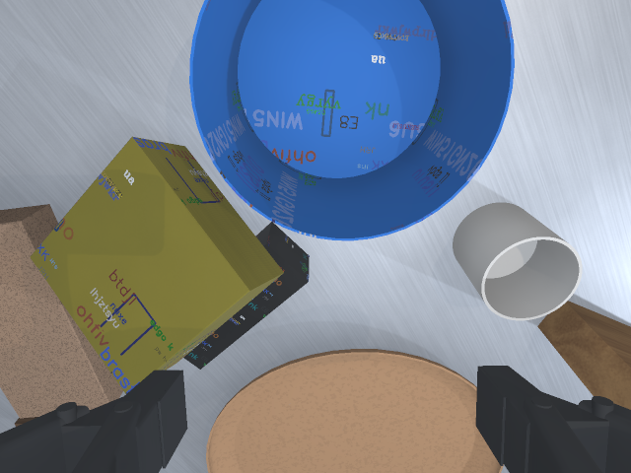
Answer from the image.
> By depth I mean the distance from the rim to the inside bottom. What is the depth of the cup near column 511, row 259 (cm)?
About 4.3 centimeters.
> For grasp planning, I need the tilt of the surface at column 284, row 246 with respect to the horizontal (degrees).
About 90 deg.
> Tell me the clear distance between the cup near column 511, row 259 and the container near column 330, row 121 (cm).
About 5.9 centimeters.
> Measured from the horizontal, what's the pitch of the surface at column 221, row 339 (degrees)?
About 0 deg.
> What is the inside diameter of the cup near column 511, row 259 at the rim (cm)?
About 5.0 centimeters.
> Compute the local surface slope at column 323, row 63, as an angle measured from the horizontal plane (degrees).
About 0 deg.
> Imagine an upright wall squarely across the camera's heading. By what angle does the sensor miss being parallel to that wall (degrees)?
About 64 deg.
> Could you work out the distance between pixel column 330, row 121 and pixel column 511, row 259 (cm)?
About 14.8 centimeters.
